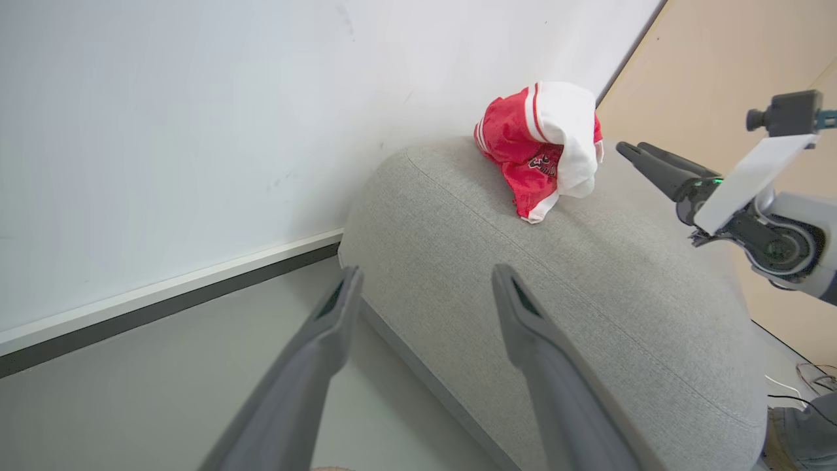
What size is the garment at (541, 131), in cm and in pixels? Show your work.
Real span: about 14.1 cm
Opposite edges: (519, 92), (578, 197)
Span in the image = sqrt((578 - 519)^2 + (197 - 92)^2) = 120 px
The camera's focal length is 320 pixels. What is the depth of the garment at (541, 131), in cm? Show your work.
Depth = focal length * real span / span in the image = 320 * 14.1 / 120 = 37.6 cm
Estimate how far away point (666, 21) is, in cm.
107.4
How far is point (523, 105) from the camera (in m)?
0.359
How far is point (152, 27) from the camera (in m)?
0.266
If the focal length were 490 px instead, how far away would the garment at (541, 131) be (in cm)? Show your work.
Depth = focal length * real span / span in the image = 490 * 14.1 / 120 = 57.6 cm
